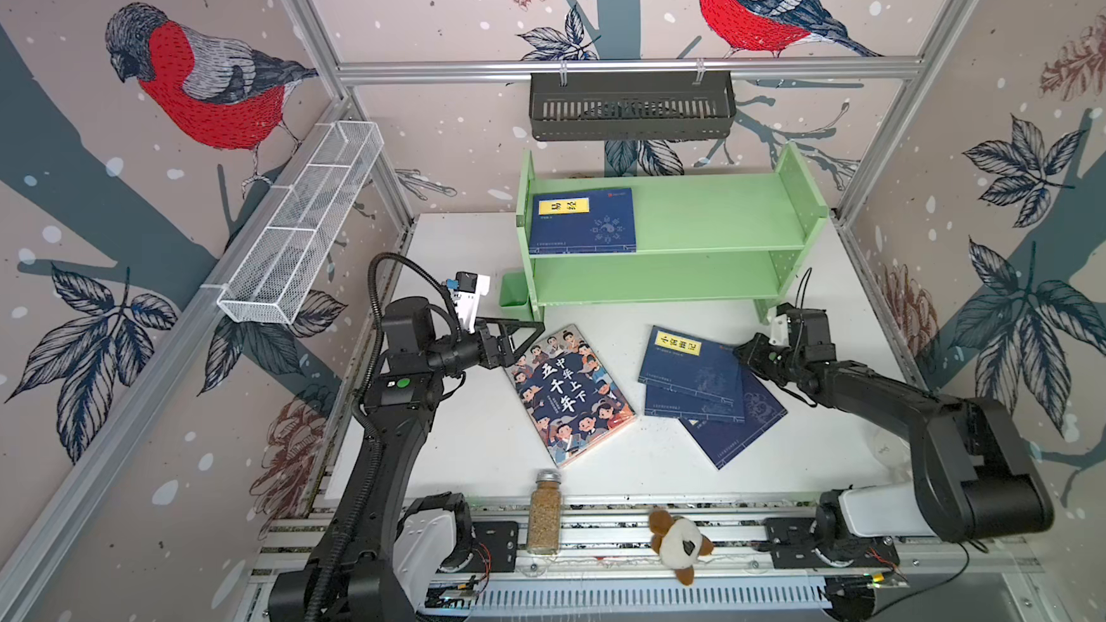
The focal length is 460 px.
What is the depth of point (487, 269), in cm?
108.8
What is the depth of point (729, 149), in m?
1.132
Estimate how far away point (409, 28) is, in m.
0.894
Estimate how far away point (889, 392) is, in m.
0.551
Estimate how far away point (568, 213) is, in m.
0.834
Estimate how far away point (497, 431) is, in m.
0.874
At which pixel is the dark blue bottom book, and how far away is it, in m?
(722, 440), 0.845 m
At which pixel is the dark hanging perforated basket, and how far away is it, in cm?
(588, 105), 107.7 cm
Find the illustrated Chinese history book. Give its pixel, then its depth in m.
(576, 406), 0.870 m
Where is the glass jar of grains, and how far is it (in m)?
(546, 508), 0.740 m
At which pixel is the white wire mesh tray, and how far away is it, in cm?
(299, 243), 76.3 cm
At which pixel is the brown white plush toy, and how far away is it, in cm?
(672, 537), 72.5 cm
